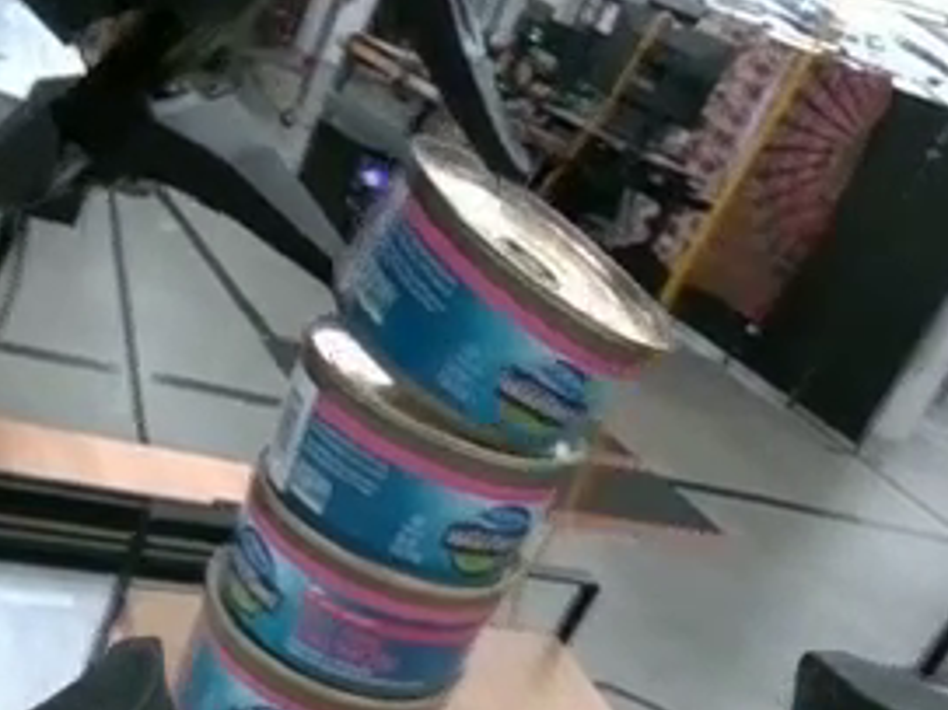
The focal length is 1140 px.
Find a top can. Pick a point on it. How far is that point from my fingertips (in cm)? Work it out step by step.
Where the fingertips would meet: at (516, 694), depth ≈ 10.9 cm
Top can: at (491, 292), depth ≈ 27.1 cm
Ahead = object depth - fingertip depth = 27.1 - 10.9 = 16.2 cm
Right of the fingertips ≈ 1.0 cm
Down from the fingertips ≈ -6.8 cm
Total distance = sqrt(ahead^2 + right^2 + down^2) = sqrt(16.2^2 + 1.0^2 + (-6.8)^2) = 17.6 cm
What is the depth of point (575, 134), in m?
5.23
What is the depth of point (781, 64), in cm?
513.6
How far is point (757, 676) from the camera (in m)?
3.03
